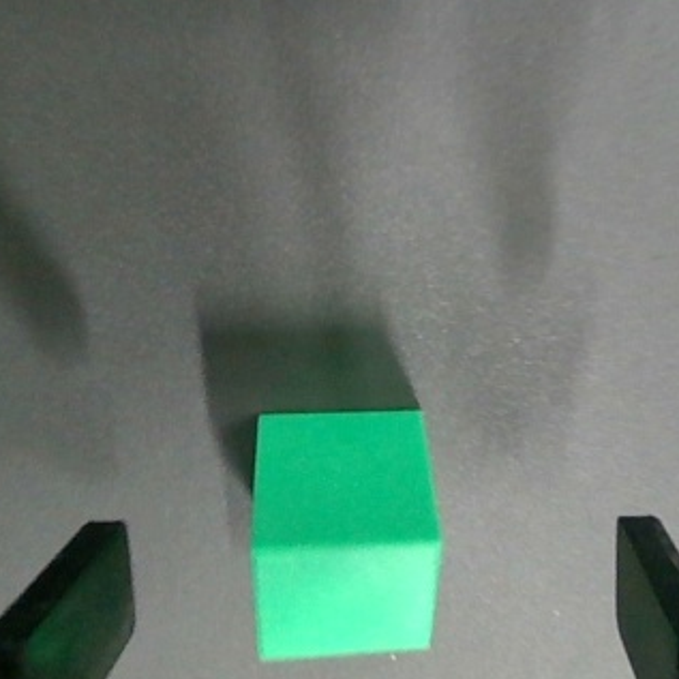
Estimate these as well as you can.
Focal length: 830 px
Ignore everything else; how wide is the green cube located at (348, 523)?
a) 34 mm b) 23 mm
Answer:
a) 34 mm
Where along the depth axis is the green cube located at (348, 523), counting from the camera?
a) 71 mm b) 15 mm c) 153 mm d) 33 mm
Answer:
c) 153 mm
